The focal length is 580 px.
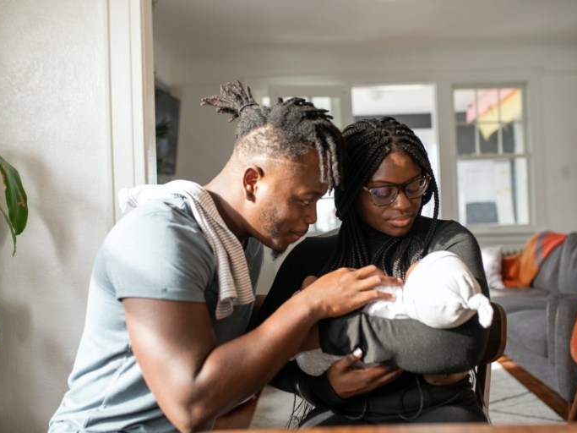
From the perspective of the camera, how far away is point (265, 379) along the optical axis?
3.32 feet

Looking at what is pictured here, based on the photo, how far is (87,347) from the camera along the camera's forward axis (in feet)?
3.97

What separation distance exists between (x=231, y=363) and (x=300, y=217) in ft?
1.30

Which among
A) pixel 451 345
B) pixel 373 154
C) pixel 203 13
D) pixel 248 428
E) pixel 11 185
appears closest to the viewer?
pixel 451 345

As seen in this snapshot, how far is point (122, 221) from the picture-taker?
1.16 metres

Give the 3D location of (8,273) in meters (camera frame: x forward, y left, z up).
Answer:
(2.22, 1.05, -0.21)

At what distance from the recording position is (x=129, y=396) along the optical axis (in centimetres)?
116

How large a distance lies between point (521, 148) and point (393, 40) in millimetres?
2044

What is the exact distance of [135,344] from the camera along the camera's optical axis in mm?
987

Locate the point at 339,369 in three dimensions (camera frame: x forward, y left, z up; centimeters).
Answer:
(123, -11, -32)

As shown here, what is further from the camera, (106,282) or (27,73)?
(27,73)

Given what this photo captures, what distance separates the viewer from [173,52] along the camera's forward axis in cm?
677

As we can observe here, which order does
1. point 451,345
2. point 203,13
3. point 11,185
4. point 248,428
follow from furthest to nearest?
point 203,13
point 248,428
point 11,185
point 451,345

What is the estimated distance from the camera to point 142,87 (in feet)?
7.01

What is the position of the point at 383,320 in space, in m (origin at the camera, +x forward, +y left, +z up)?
(1.15, -0.19, -0.21)

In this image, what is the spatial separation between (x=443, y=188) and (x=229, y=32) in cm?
299

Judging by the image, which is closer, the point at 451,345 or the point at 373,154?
the point at 451,345

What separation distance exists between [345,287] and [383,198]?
414 mm

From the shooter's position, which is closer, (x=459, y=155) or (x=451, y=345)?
(x=451, y=345)

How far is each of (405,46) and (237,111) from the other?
5.82m

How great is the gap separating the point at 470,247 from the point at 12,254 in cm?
166

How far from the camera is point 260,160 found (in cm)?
125

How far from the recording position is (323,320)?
1177 millimetres
